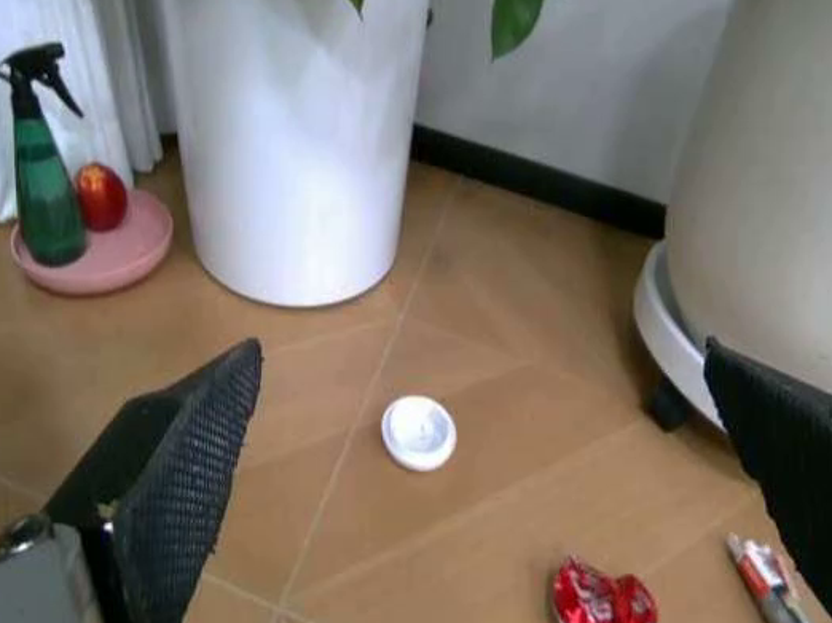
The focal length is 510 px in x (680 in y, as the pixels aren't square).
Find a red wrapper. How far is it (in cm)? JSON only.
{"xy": [582, 591], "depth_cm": 50.4}
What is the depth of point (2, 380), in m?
0.611
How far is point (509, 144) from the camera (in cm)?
109.6
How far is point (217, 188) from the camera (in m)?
0.700
